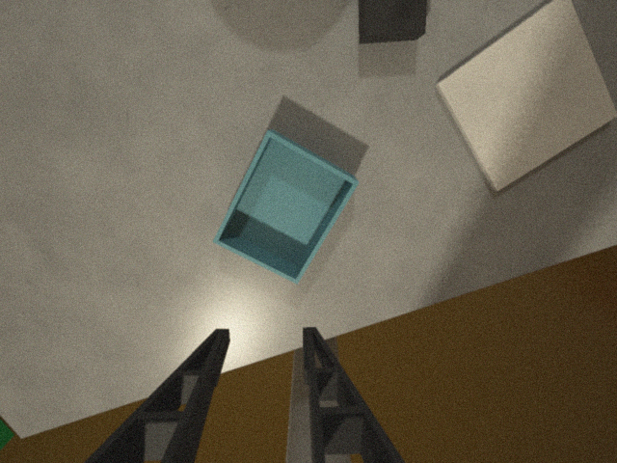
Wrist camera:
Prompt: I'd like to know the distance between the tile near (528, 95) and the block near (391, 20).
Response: 0.112m.

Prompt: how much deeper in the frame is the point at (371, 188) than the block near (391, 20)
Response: 0.055m.

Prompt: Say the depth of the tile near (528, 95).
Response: 0.234m.

